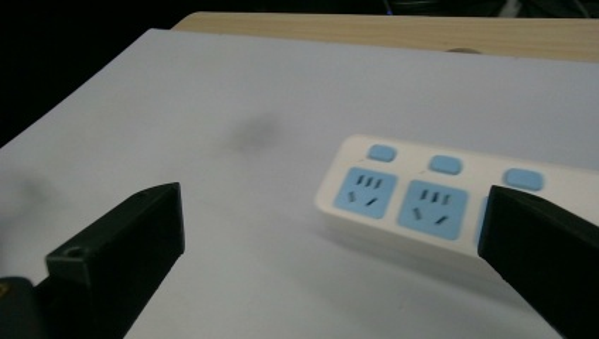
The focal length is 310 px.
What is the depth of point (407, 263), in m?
0.193
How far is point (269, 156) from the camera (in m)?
0.288
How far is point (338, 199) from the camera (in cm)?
20.4
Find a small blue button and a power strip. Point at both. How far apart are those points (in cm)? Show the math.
Small blue button: pixel (524, 180), depth ~ 17.5 cm
Power strip: pixel (401, 194), depth ~ 19.3 cm
Gap across the image ~ 6.6 cm
Depth gap = 19.3 - 17.5 = 1.8 cm
Total distance = sqrt(gap across the image**2 + depth gap**2) = sqrt(6.6**2 + 1.8**2) = 6.8 cm
